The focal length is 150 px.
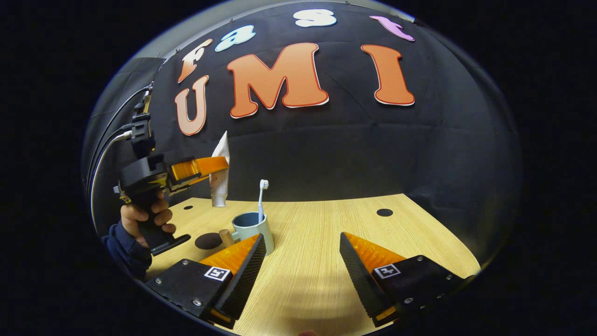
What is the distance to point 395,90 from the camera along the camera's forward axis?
33.6 cm

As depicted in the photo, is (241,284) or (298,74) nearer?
(241,284)

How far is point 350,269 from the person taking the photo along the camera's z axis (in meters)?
0.10

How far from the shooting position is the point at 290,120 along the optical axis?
46.2 cm

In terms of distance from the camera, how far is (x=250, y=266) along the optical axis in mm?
93

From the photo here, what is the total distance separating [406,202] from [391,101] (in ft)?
1.29

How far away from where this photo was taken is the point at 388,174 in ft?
1.58

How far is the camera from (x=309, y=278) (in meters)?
0.23

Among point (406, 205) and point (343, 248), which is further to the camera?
point (406, 205)

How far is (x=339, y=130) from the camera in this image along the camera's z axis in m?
0.45

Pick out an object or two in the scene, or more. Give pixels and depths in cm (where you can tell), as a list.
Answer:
- cup (253, 231)
- coaster (208, 241): 36.1 cm

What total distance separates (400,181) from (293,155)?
0.41m

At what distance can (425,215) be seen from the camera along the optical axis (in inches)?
13.09

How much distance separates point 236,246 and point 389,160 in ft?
1.73

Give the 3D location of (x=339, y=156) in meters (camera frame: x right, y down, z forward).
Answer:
(0.141, -0.101, 0.489)

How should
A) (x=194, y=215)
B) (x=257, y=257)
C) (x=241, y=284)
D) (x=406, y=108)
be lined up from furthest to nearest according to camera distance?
(x=194, y=215)
(x=406, y=108)
(x=257, y=257)
(x=241, y=284)

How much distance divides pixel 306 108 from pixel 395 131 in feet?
1.01

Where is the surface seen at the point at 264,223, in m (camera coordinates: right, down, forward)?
(-0.065, 0.094, 0.297)
